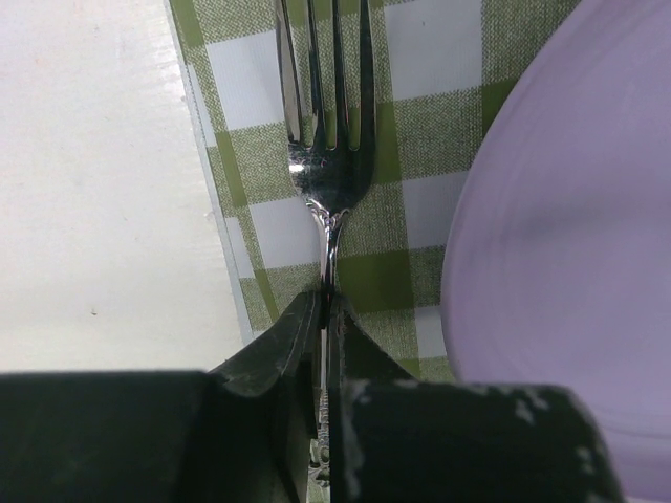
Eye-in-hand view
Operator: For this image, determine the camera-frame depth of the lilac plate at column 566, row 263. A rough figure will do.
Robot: About 13 centimetres.
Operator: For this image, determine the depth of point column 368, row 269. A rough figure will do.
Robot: About 14 centimetres.
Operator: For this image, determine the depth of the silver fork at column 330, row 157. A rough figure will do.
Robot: About 12 centimetres.
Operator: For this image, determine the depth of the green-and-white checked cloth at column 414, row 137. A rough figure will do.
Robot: About 12 centimetres.
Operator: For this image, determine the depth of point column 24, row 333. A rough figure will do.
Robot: About 17 centimetres.
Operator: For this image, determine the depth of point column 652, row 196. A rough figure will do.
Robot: About 12 centimetres.
